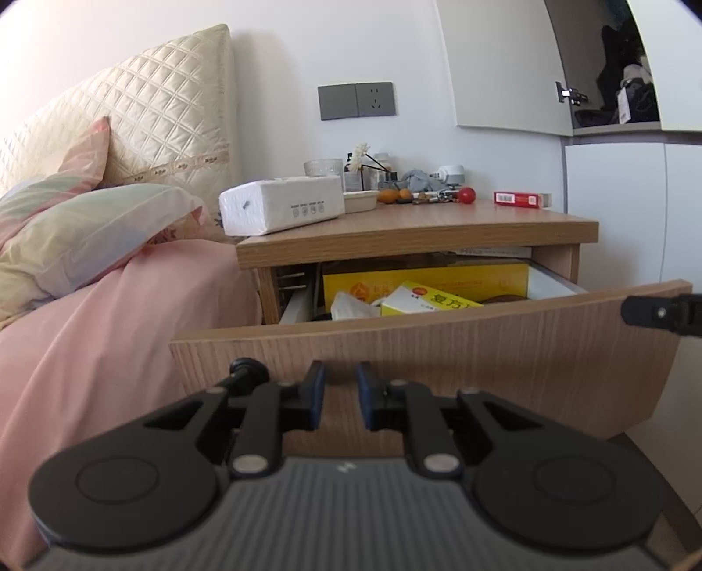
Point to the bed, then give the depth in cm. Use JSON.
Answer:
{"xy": [110, 330], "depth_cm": 23.5}

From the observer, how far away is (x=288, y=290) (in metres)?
0.383

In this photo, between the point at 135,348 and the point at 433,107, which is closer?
the point at 135,348

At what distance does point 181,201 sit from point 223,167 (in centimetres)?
21.0

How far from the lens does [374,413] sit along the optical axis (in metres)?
0.097

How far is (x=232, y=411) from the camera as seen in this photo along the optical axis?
89 millimetres

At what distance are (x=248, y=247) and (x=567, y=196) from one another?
0.797 m

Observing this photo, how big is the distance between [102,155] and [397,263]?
69.2cm

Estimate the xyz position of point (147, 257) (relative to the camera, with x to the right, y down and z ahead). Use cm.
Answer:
(-27.4, -4.7, 38.1)

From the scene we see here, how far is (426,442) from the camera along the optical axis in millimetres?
67

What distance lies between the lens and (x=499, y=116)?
637 millimetres

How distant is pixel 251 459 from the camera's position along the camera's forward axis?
0.199 feet

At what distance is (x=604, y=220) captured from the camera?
560mm

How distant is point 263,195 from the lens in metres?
0.329

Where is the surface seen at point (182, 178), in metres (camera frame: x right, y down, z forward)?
(-0.350, -0.238, 0.591)

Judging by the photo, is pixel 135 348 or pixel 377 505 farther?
pixel 135 348

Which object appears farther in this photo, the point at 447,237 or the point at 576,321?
the point at 447,237

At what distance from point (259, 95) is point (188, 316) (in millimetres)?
593
